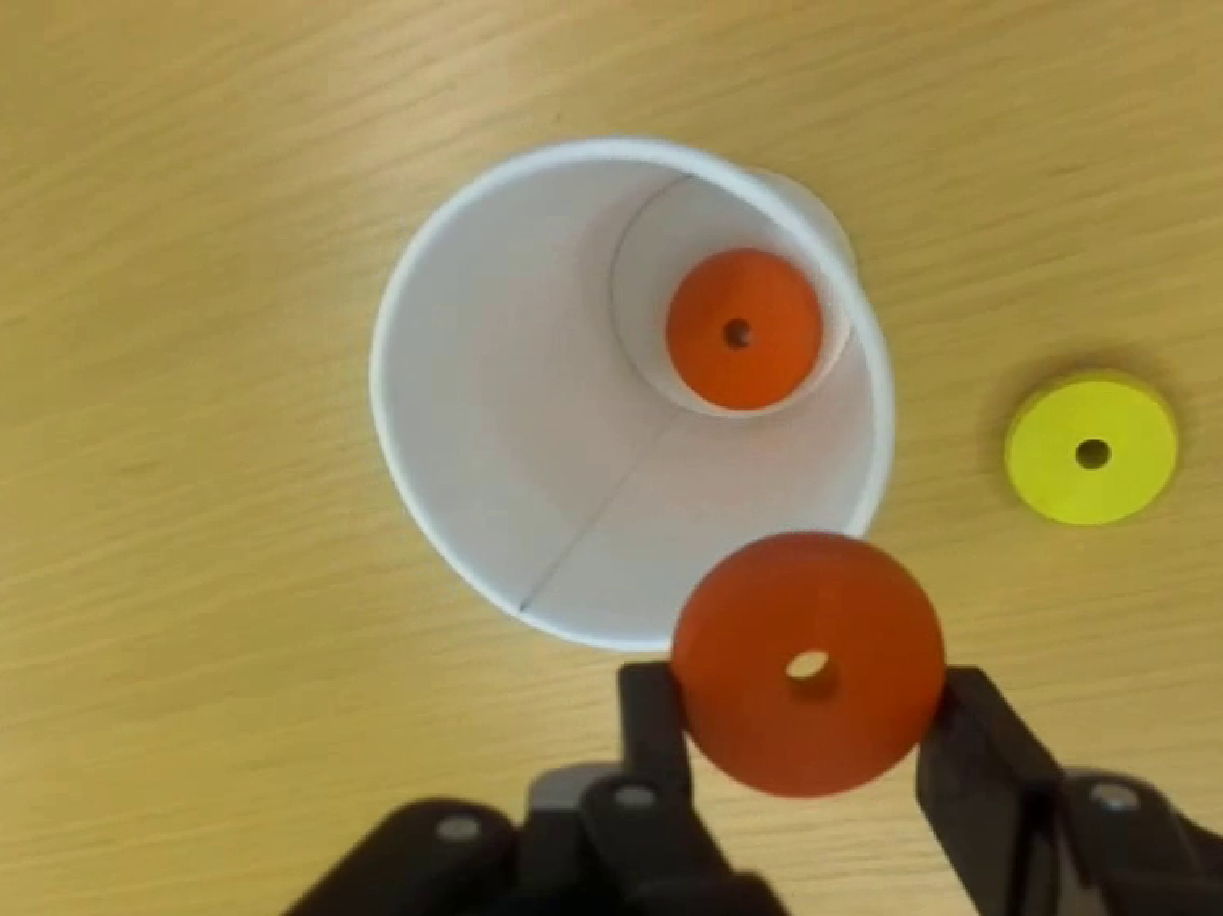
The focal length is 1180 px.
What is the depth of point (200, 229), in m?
0.33
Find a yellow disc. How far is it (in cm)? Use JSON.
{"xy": [1054, 447], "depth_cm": 27.5}
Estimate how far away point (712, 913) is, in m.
0.10
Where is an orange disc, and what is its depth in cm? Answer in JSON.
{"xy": [809, 615], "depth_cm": 16.0}
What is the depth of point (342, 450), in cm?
34.4
